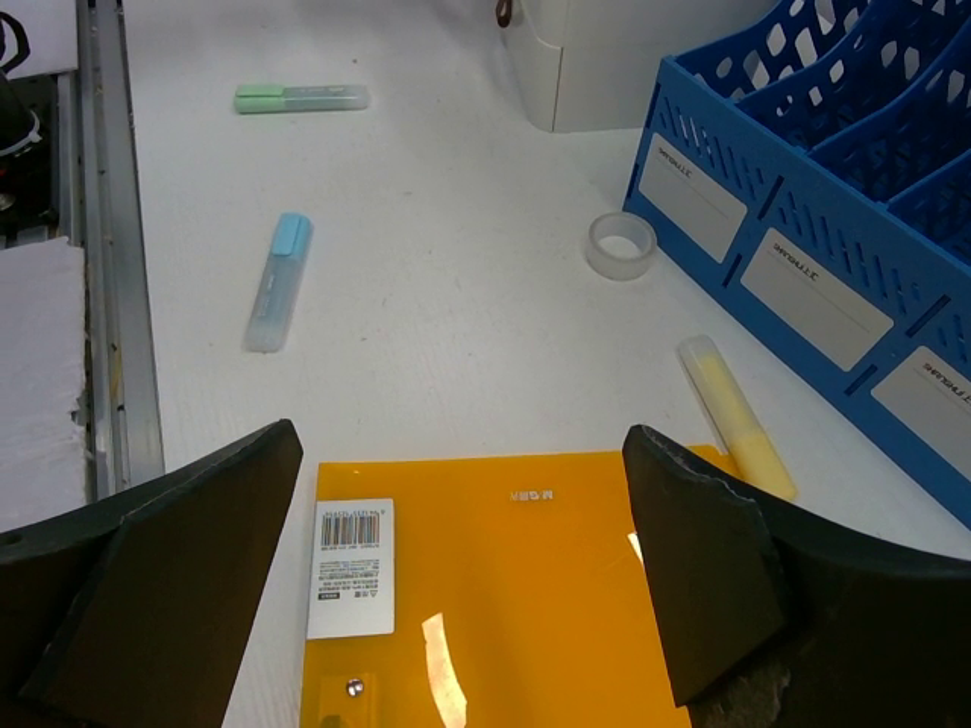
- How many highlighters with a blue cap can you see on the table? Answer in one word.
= One
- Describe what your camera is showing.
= Two dark gripper fingers reach over a white table holding an orange folder, some highlighter pens, a translucent ring, a yellow-filled tube and a blue plastic organizer.
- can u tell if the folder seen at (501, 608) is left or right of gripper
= right
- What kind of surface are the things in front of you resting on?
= A white tabletop
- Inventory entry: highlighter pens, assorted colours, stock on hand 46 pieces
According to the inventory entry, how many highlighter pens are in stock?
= 46 pieces
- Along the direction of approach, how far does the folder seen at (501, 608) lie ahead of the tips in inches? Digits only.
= 0.7
